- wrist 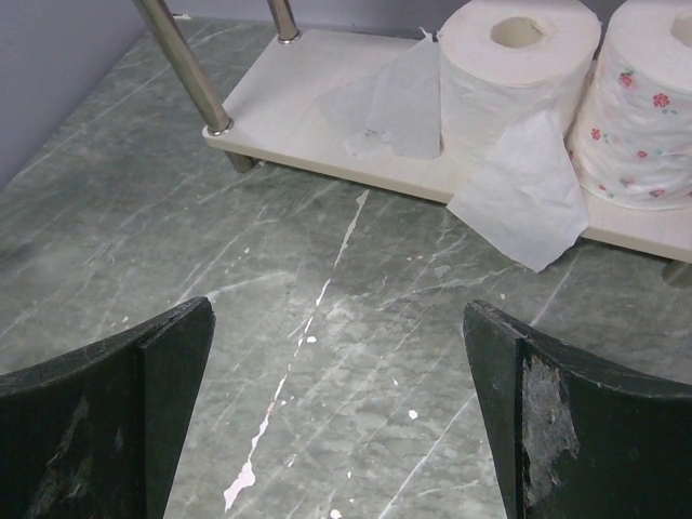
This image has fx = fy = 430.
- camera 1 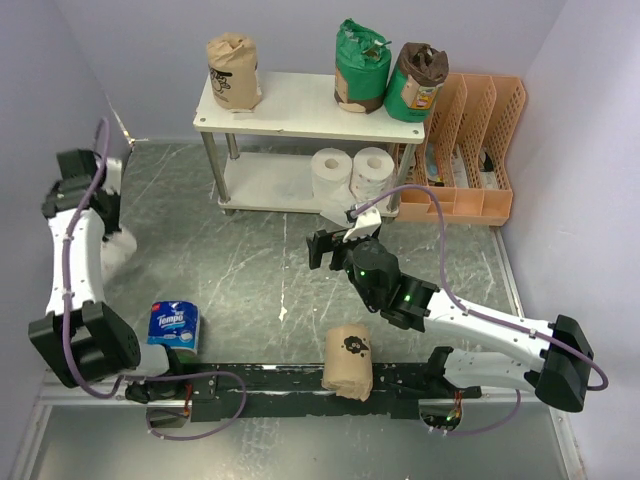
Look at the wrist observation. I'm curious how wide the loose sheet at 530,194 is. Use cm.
9.9 cm
